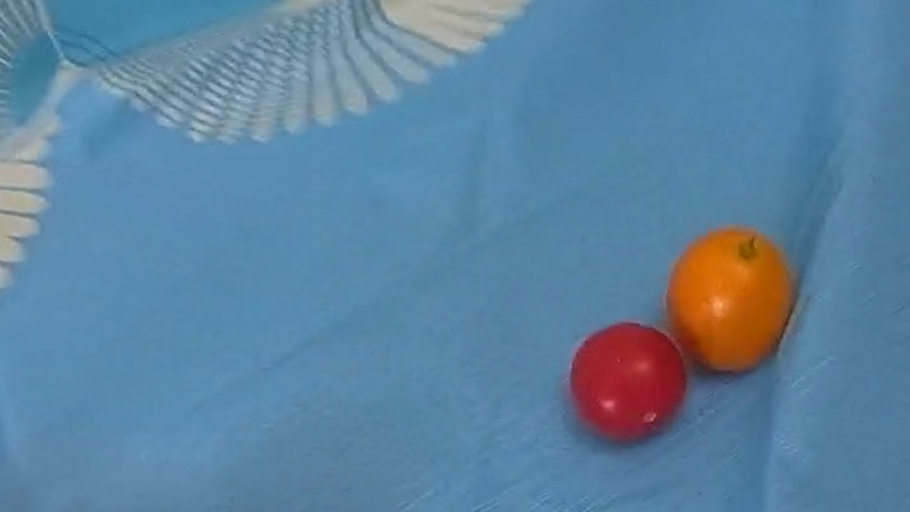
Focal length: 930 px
the small orange near x=733, y=289 width estimate (metres):
0.035
width of the smooth oval red tomato near x=629, y=373 (metres):
0.030
the smooth oval red tomato near x=629, y=373 distance from viewpoint (metres):
0.223
